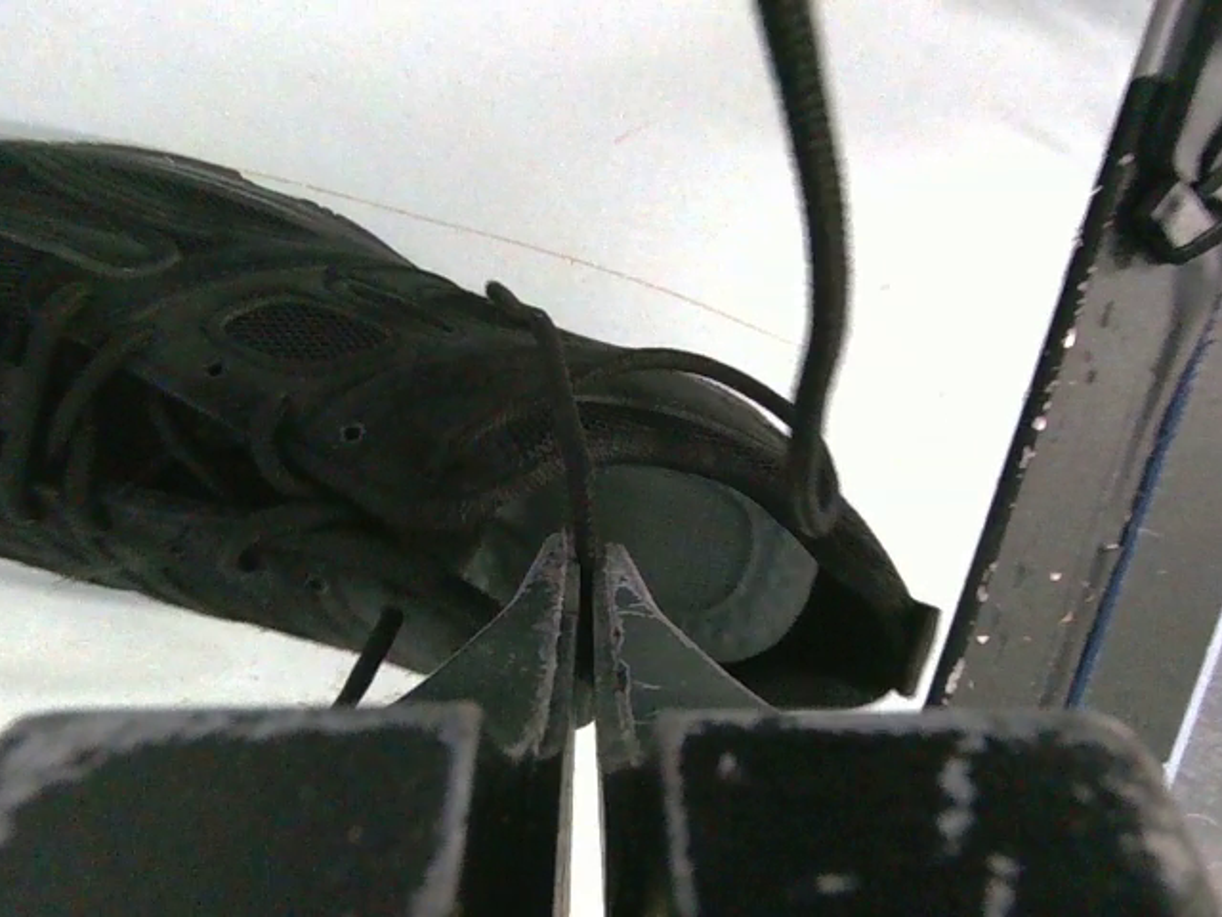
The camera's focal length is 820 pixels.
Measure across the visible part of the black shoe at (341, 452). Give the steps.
Physical size ≈ 8.8 cm
Edge pixels: (294, 632), (395, 254)
Size in pixels = √((395 - 294)² + (632 - 254)²) = 391 px
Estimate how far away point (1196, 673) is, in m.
0.342
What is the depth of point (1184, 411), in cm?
31.8
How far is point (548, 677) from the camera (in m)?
0.085
